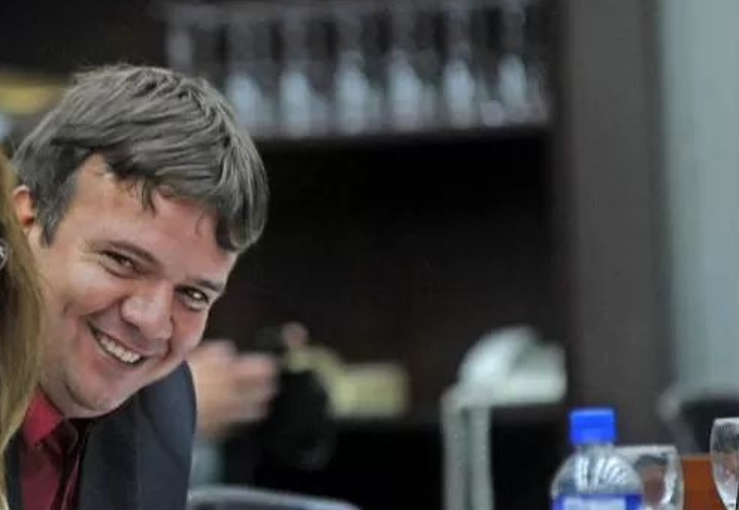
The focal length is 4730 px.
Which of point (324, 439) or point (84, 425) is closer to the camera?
point (84, 425)

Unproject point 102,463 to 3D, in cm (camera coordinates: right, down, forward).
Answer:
(-28, 22, 498)

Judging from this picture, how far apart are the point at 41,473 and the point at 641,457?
63cm

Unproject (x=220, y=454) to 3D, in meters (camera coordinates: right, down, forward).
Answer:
(-0.27, 0.36, 8.54)

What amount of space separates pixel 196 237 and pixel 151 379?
249 mm

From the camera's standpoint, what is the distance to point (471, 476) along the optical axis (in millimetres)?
6943

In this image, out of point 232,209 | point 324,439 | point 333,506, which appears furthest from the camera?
point 324,439

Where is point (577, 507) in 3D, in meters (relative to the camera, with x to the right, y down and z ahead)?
(0.20, 0.25, 4.62)

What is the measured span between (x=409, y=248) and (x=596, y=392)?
97 cm

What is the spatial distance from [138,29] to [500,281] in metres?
0.91

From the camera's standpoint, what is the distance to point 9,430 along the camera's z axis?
4.29 meters

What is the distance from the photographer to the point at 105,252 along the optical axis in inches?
189

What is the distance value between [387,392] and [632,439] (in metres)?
0.63

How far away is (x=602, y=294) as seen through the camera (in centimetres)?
833

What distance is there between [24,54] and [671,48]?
5.13ft

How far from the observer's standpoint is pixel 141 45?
939 centimetres

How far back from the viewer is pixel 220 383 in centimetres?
579

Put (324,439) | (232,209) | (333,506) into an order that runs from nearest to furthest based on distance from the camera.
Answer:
(232,209), (333,506), (324,439)

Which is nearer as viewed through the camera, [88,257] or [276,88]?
[88,257]

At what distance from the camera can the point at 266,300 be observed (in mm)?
9271

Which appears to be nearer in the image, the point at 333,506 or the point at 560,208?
the point at 333,506

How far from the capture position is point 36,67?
9.49m

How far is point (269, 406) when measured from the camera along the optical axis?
8.11 metres
